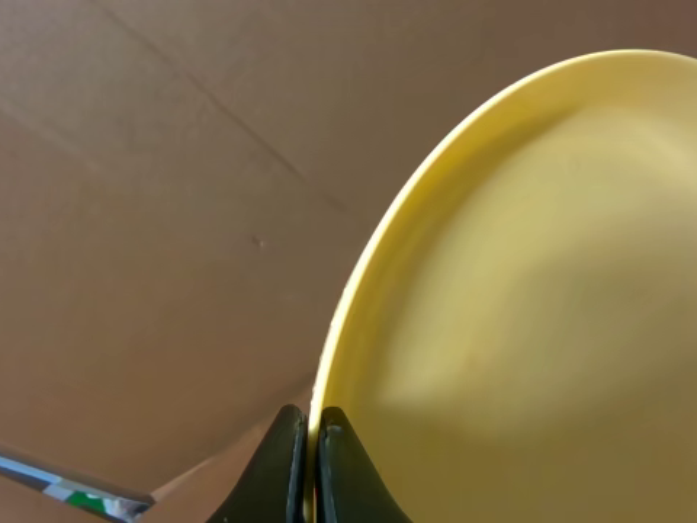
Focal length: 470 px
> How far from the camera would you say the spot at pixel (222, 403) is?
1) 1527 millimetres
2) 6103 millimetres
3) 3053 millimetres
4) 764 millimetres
4
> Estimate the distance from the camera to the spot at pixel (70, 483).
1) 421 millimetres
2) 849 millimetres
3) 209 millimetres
2
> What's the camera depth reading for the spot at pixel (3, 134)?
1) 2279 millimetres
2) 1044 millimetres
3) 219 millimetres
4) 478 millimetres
4
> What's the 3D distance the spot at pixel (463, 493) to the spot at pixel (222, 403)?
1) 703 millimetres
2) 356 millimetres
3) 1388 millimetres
1
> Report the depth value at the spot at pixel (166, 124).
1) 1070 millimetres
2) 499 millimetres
2
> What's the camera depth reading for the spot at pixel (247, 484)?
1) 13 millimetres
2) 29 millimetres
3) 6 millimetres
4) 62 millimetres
4
